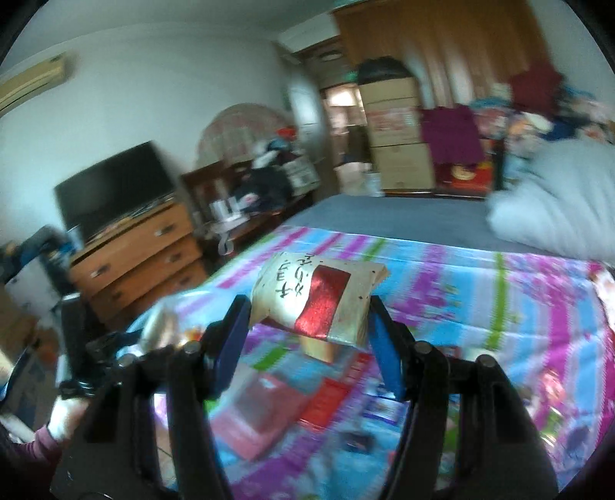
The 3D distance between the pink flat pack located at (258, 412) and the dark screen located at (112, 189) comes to 156.9 cm.
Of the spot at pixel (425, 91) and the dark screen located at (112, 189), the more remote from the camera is the spot at pixel (425, 91).
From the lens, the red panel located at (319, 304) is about 11.5 cm away.
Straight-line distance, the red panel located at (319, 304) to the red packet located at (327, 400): 36.7 cm.
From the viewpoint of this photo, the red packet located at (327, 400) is 36.9 cm away.
